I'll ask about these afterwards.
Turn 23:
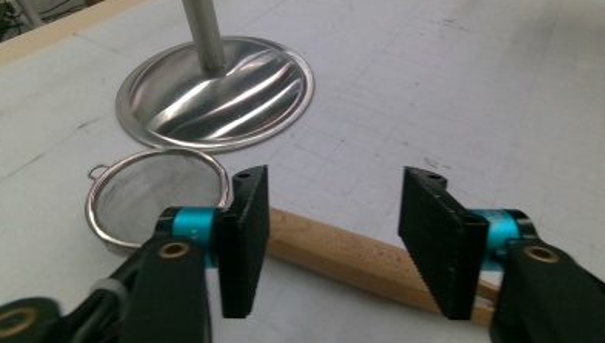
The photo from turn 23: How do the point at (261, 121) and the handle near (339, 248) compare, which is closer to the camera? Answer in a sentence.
Comparing how far the point at (261, 121) and the handle near (339, 248) are from the camera, the nearer is the handle near (339, 248).

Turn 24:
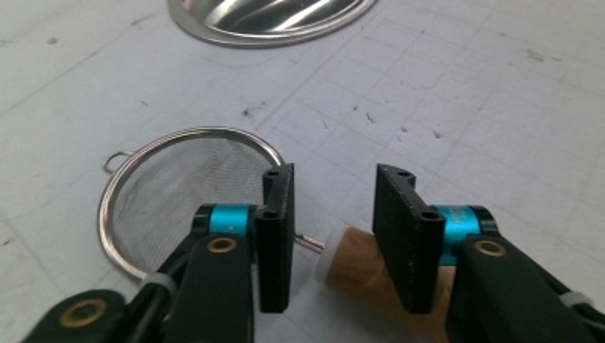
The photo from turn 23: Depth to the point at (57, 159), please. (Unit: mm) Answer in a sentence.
The point at (57, 159) lies at roughly 209 mm from the camera.

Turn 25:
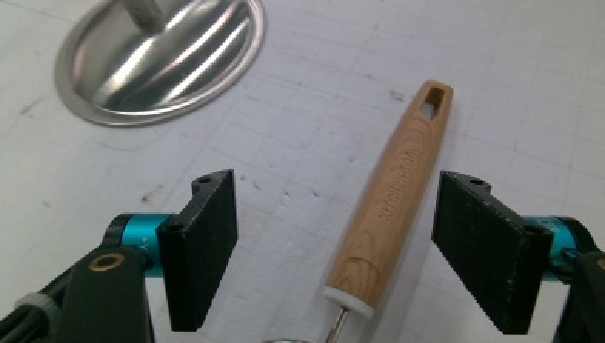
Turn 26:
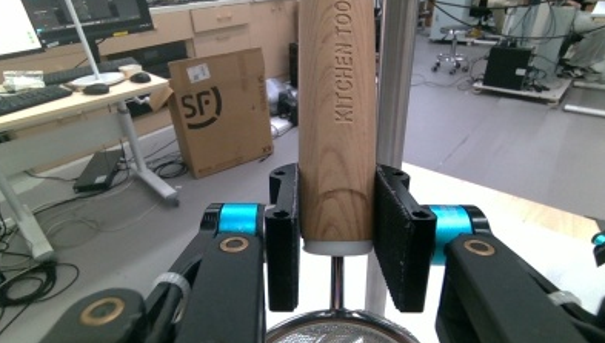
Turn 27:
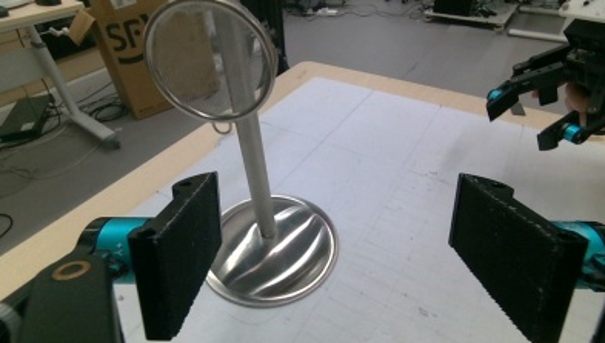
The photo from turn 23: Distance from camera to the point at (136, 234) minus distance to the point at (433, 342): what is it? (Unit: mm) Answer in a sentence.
Relative to the camera, the point at (136, 234) is deeper than the point at (433, 342) by 29 mm.

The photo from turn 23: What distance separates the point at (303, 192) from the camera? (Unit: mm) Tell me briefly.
The point at (303, 192) is at a depth of 191 mm.

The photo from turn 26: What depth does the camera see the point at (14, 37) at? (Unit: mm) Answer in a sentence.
The point at (14, 37) has a depth from the camera of 1365 mm.

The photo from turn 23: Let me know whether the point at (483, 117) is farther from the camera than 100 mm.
Yes.

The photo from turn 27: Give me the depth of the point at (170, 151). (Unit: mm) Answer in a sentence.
The point at (170, 151) has a depth from the camera of 524 mm.

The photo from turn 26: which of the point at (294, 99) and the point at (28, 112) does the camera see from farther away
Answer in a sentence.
Of the point at (294, 99) and the point at (28, 112), the one sitting further away is the point at (294, 99).

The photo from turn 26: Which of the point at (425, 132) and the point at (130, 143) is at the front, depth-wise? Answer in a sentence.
From the camera's viewpoint, the closer of the point at (425, 132) and the point at (130, 143) is the point at (130, 143).

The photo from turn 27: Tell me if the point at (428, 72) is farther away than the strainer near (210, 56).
Yes.

